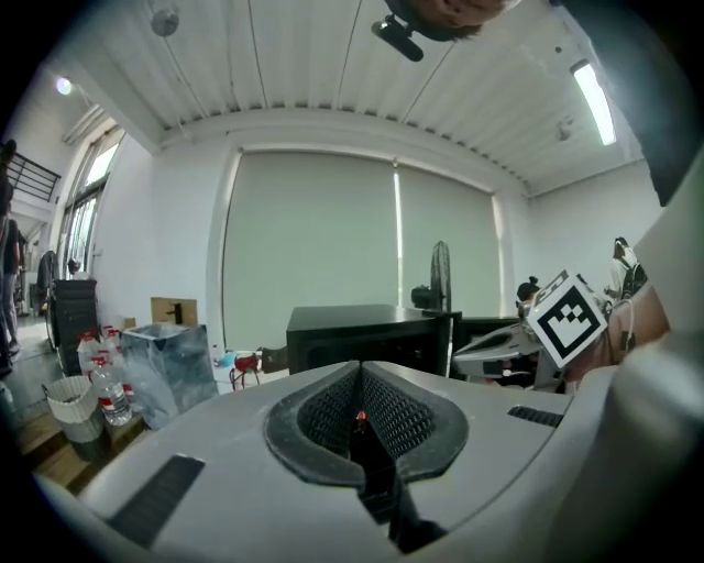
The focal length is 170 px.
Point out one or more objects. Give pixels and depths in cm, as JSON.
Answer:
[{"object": "fridge", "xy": [369, 331], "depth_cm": 31.8}]

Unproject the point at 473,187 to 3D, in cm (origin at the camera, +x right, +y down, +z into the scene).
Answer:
(166.8, -134.6, 192.4)

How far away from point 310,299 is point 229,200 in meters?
1.295

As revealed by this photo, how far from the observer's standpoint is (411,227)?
169.8cm

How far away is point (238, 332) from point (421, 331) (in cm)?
164.2

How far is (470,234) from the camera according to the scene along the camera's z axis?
187.6 cm

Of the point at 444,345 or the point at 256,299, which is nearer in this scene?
the point at 444,345

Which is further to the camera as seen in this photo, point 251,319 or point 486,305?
point 486,305

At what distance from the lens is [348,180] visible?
5.133 ft

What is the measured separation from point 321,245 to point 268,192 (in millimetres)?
762

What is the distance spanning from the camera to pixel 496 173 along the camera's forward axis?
68.77 inches

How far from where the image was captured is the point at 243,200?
135.1 centimetres

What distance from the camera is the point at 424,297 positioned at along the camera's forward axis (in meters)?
1.106

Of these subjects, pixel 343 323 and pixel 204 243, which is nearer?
pixel 343 323

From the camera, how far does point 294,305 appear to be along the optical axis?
1.452 metres

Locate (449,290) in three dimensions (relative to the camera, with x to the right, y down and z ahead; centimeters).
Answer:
(66.2, 7.4, 111.2)

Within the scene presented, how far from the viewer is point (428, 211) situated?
1748 millimetres

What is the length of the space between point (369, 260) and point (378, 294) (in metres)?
0.348
